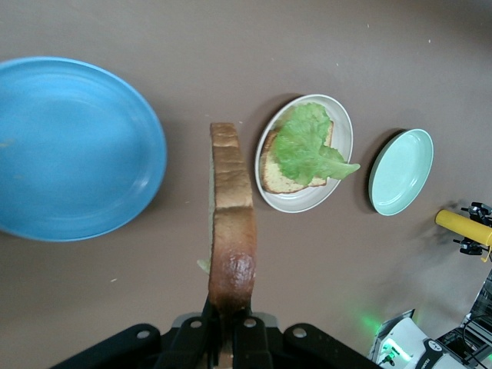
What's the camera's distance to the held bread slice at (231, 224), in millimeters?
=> Depth: 124 millimeters.
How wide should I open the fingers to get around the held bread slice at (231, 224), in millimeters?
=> It's about 18 millimeters across.
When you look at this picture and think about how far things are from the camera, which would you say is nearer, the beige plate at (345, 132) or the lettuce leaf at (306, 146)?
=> The lettuce leaf is the nearer one.
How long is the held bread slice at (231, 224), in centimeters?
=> Probably 9.8 centimeters.
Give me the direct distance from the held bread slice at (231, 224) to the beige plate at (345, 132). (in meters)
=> I'd say 0.472 meters.
